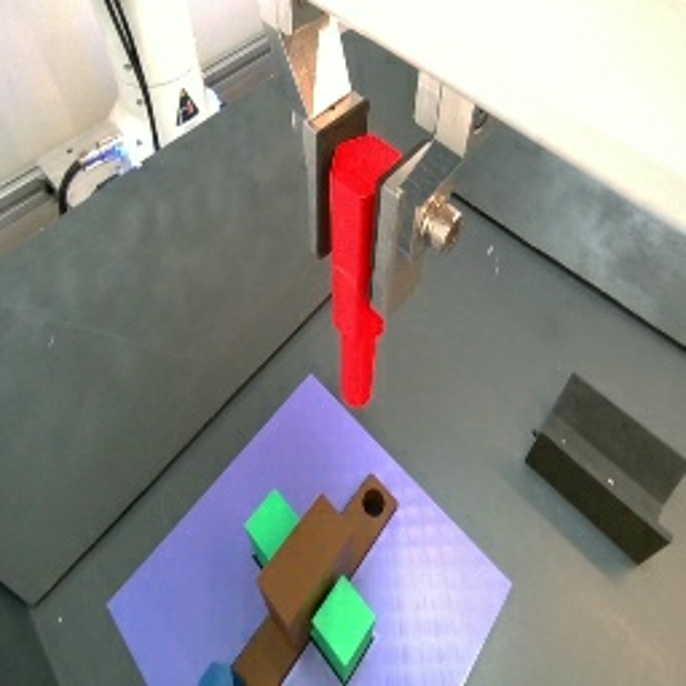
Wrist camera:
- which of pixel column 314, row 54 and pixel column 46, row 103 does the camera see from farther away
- Pixel column 46, row 103.
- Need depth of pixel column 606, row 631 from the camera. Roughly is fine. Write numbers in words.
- Thirty-six centimetres.
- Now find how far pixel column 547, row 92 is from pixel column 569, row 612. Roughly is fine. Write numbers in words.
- Forty-one centimetres.
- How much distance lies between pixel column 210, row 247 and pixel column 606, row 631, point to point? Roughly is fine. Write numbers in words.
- Forty-seven centimetres.
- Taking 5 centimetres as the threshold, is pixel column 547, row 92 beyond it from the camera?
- Yes.
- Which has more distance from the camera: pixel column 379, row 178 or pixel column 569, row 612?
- Pixel column 569, row 612.
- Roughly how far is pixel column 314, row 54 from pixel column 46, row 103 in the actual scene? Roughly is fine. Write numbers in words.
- Seventy-six centimetres.
